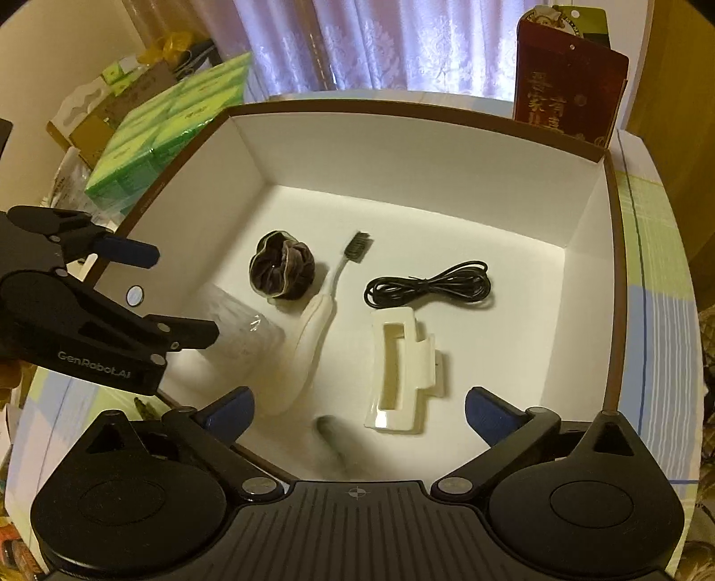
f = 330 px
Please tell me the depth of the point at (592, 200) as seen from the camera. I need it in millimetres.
189 mm
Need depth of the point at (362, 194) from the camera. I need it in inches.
12.3 in
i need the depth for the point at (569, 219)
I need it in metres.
0.224 m
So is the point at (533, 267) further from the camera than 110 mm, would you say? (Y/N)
Y
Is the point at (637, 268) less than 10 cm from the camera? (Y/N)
N
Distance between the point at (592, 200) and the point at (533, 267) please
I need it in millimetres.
81 mm
